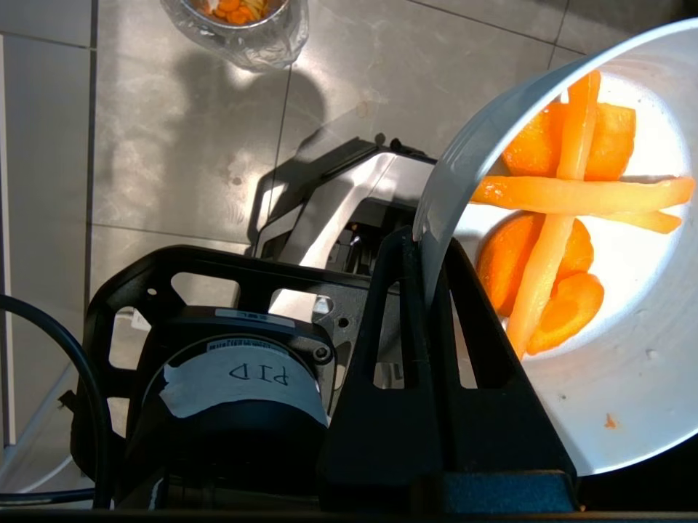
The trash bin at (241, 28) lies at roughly 0.720 meters from the camera.
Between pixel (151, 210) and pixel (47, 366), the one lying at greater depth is pixel (151, 210).
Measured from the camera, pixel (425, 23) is 1.012 meters away.
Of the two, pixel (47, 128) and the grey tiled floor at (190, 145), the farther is the grey tiled floor at (190, 145).
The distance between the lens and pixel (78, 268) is 1.001 meters.
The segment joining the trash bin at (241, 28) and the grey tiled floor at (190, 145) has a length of 0.367 meters.
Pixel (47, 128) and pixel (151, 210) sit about 0.332 meters from each other.
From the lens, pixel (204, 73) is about 0.981 meters away.
